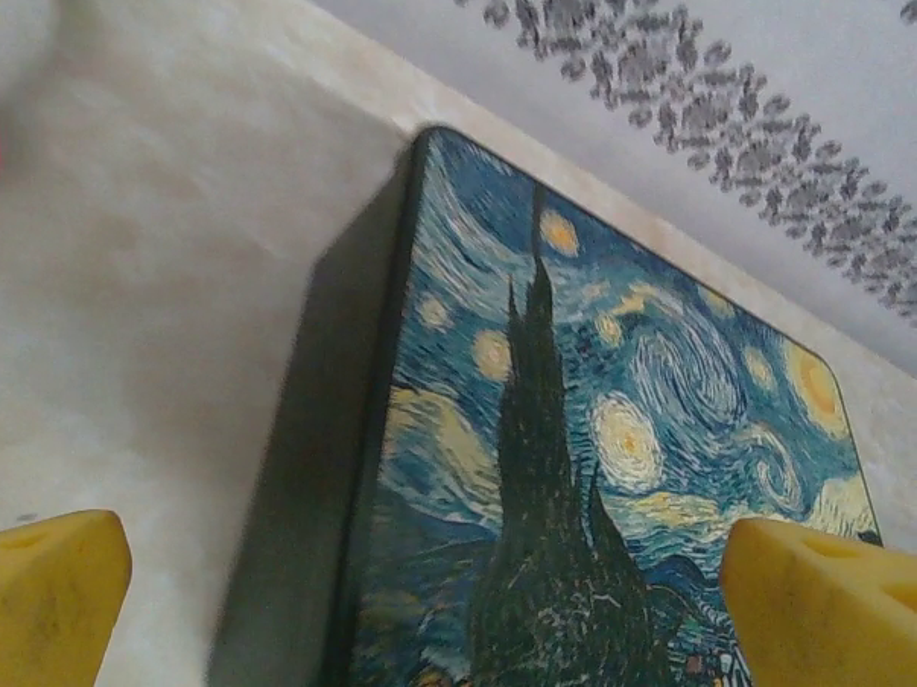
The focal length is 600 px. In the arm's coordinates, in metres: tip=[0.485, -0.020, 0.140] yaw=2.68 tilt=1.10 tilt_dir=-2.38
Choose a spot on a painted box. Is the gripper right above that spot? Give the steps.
Painted box: at (584, 417)
Where the gripper would land: (309, 578)
Error right in the image: about 0.078 m
Error up in the image: about 0.050 m
Image right, in the arm's axes = (cos(yaw), sin(yaw)) = (cos(2.68), sin(2.68)) = (-0.895, 0.445)
Image up, in the arm's axes = (-sin(yaw), cos(yaw)) = (-0.445, -0.895)
Move = error right * image right + error up * image up = 0.078 * (-0.895, 0.445) + 0.050 * (-0.445, -0.895) = (-0.092, -0.010) m
Goal = tip + move = (0.485, -0.020) + (-0.092, -0.010) = (0.393, -0.030) m
Length of the move = sqrt((-0.092)^2 + (-0.010)^2) = 0.093 m
Lined up (within 0.02 m)? 0.093 >= 0.02, so no
